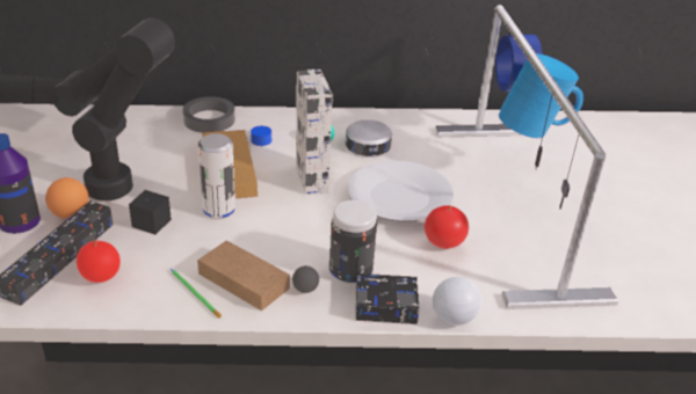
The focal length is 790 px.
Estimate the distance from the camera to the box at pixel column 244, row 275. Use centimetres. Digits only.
112.0
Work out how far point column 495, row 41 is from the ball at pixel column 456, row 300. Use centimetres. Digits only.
56.0
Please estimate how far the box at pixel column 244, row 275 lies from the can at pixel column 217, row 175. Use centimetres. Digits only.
18.5
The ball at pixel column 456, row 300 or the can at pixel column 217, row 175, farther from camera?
can
